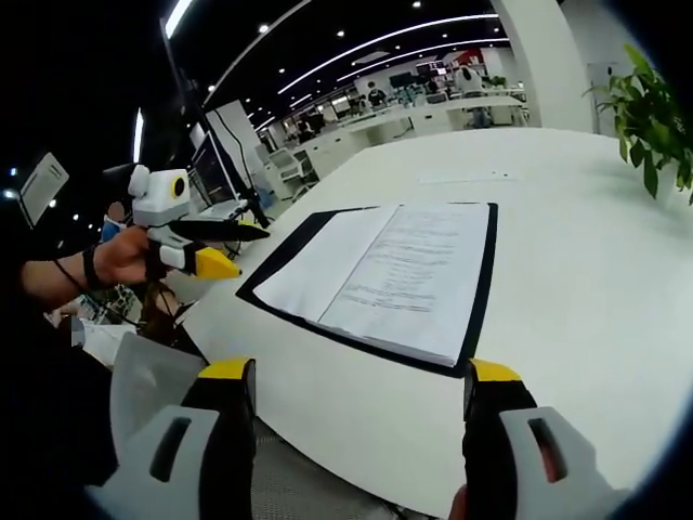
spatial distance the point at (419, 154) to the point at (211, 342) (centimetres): 84.3
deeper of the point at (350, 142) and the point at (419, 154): point at (350, 142)
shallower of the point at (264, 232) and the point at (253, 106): point at (264, 232)
